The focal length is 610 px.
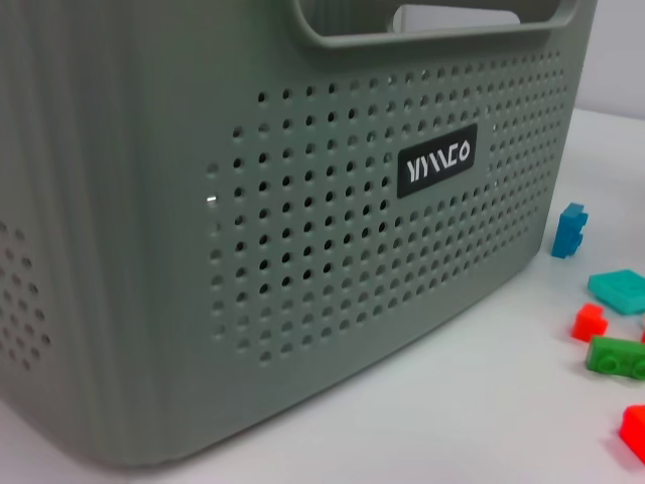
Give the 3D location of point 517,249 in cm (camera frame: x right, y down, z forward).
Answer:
(12.3, 0.2, 37.6)

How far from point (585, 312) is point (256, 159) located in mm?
217

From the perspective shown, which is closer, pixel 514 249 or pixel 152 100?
pixel 152 100

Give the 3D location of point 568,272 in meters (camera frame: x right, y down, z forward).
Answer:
(0.169, 0.018, 0.413)

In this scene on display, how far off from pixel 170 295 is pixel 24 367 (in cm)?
8.1

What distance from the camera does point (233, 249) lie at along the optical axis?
0.21m

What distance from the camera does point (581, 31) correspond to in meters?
0.34

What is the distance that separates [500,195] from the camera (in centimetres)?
32.9

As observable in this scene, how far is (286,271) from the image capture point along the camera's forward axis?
0.23 m

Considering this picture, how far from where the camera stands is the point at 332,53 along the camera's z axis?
0.21 meters

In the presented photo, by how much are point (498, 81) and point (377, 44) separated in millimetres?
98

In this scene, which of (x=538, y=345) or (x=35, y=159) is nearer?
(x=35, y=159)

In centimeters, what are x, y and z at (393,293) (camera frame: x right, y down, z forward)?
(3.6, 2.2, 28.4)

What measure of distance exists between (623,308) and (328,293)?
0.20 m

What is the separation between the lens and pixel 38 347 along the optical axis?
224mm

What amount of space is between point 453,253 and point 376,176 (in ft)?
0.27

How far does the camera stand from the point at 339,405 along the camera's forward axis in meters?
0.28

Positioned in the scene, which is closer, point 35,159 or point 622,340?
point 35,159

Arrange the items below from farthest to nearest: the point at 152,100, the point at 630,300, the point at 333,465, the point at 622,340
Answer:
the point at 630,300
the point at 622,340
the point at 333,465
the point at 152,100

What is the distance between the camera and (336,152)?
230 mm

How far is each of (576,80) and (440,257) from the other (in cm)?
15.2

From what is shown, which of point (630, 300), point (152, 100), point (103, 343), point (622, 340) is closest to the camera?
point (152, 100)

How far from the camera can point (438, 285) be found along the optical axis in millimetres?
310
